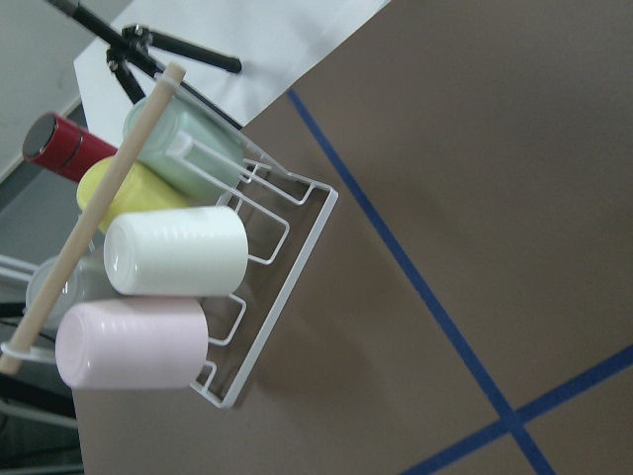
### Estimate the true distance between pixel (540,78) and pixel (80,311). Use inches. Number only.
15.6

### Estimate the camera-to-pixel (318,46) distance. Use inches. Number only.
23.8

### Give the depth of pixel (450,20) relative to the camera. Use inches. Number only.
17.4

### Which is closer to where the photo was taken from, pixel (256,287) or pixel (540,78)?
pixel (540,78)

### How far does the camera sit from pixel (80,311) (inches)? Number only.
12.4

